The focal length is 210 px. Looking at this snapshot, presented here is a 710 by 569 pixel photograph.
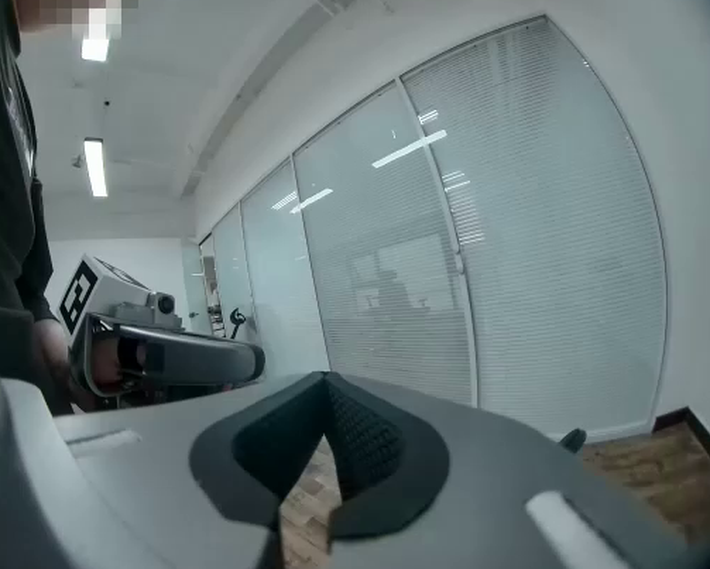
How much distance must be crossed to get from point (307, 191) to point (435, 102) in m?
1.229

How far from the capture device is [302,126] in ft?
5.478

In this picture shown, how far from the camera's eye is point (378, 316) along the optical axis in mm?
1502

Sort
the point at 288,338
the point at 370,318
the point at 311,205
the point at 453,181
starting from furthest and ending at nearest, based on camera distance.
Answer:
the point at 288,338, the point at 311,205, the point at 370,318, the point at 453,181

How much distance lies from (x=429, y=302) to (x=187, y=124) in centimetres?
378.0

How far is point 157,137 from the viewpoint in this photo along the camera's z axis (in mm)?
1937

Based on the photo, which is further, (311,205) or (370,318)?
(311,205)

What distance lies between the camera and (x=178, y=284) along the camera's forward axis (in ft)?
10.493

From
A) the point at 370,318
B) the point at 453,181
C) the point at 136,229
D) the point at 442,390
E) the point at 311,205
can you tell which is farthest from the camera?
the point at 136,229

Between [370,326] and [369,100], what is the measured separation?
67.03 inches

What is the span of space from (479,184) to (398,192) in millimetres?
487

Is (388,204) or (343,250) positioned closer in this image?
(388,204)

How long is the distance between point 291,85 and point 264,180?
1117 mm

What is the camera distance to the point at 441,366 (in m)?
1.276

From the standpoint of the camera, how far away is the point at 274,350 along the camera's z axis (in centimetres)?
238.9

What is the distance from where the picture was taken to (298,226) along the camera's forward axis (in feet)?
6.179

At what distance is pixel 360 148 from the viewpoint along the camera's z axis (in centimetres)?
139.6

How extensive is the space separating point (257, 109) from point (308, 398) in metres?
3.249

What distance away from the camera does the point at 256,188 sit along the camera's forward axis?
88.10 inches

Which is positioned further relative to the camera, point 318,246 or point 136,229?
point 136,229

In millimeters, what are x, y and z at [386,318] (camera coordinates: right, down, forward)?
(215, 234, 1471)

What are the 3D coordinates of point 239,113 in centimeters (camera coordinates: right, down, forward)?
(-157.7, -240.1, 218.8)

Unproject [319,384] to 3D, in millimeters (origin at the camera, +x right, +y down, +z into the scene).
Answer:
(-16, 49, 99)
